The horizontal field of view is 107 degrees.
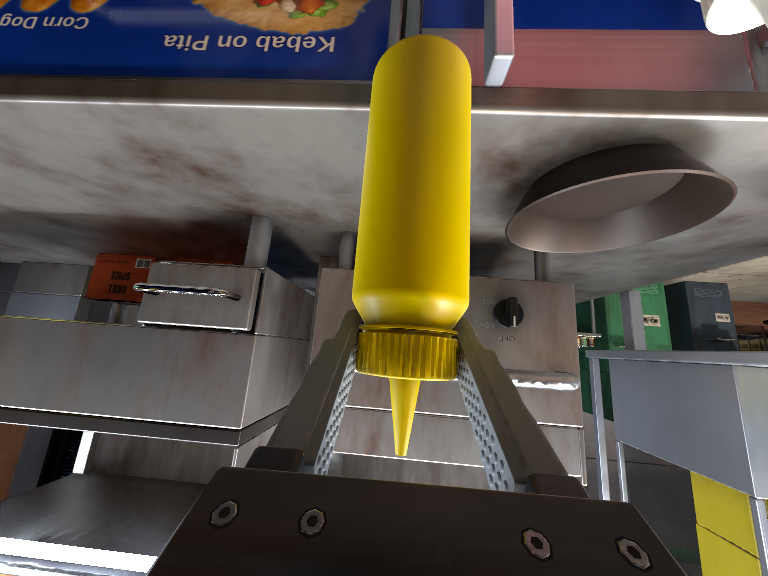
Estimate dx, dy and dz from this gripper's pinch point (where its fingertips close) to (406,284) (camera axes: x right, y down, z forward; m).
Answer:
(-0.004, -0.024, -0.051)

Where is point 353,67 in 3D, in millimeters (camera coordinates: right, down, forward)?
(-27, -194, 249)

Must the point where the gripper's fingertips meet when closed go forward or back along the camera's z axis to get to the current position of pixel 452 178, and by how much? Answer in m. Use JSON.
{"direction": "back", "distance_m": 0.037}

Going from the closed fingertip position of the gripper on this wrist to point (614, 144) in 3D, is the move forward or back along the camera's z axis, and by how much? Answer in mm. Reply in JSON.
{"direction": "forward", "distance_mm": 77}

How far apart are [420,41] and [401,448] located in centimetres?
19.5

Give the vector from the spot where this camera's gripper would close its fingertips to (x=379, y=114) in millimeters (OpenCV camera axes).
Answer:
(-15, -110, -23)

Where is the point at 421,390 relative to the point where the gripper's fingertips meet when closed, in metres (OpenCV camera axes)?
(0.040, 0.121, 0.229)

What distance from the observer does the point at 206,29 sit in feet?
0.874

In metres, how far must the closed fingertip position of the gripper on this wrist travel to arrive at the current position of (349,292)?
0.271

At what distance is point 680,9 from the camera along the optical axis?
26.5cm

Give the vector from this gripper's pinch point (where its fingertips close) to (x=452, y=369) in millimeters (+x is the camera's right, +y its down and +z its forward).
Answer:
(17, 13, -45)

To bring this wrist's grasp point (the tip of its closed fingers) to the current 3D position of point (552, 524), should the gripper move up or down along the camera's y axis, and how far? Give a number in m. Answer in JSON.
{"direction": "down", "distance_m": 0.019}

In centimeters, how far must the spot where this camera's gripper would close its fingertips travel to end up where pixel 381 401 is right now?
26.6

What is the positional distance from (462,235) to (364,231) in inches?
1.79

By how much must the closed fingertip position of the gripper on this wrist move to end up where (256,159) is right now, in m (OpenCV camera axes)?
(-0.148, -0.159, 0.134)

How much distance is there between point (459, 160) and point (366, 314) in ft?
0.279

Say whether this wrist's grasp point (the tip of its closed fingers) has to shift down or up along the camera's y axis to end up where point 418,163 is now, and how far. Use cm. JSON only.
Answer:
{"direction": "up", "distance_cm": 7.8}

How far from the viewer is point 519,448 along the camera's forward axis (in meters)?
0.076

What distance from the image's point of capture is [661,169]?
8.35 inches

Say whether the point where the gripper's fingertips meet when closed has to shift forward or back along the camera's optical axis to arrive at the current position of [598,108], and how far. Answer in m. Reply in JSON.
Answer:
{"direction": "forward", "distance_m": 0.049}
